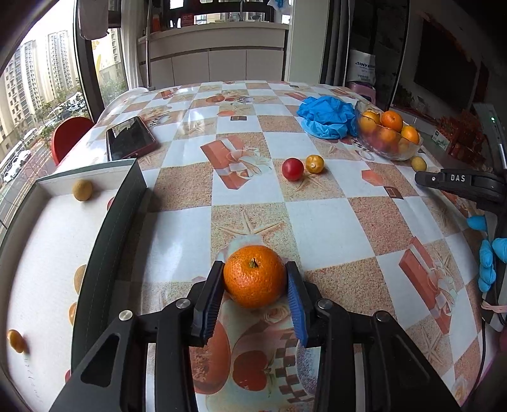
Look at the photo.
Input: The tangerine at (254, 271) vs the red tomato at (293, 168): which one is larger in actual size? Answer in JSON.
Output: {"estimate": "tangerine"}
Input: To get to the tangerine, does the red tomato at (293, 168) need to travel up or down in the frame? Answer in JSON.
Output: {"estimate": "down"}
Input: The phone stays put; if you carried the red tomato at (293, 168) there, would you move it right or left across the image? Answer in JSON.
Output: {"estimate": "left"}
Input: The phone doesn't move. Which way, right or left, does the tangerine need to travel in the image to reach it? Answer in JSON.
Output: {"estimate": "left"}
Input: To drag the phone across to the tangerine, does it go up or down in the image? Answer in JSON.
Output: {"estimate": "down"}
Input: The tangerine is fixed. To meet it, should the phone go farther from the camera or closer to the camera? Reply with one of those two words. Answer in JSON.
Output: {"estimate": "closer"}
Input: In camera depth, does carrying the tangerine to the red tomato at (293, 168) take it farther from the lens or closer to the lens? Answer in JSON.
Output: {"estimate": "farther"}
